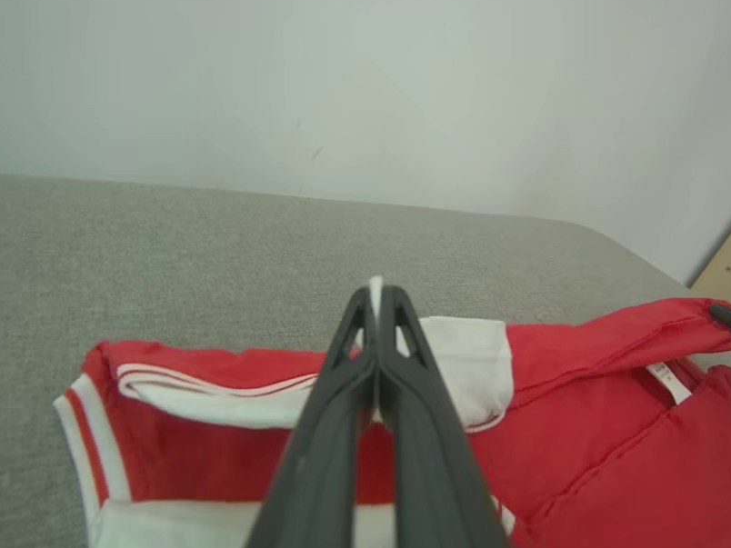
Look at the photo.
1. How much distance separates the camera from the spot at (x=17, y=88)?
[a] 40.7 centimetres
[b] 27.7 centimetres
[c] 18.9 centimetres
[a]
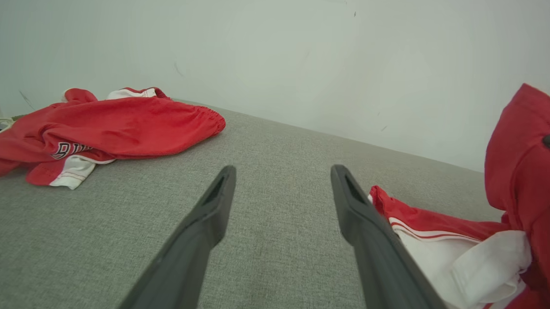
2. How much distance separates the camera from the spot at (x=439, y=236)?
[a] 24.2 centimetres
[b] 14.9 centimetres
[a]
